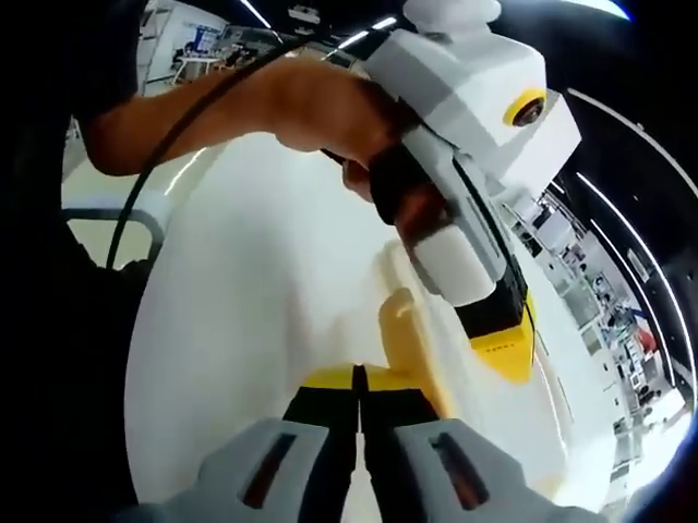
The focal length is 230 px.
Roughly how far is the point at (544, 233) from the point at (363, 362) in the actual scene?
about 2745mm

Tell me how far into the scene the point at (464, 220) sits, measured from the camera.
about 77mm

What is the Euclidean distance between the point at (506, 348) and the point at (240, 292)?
about 175mm

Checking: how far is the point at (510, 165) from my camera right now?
about 2279mm

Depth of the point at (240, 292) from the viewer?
about 157mm

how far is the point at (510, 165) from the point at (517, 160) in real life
about 129mm

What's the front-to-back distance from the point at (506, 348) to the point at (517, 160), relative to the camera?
about 2148mm

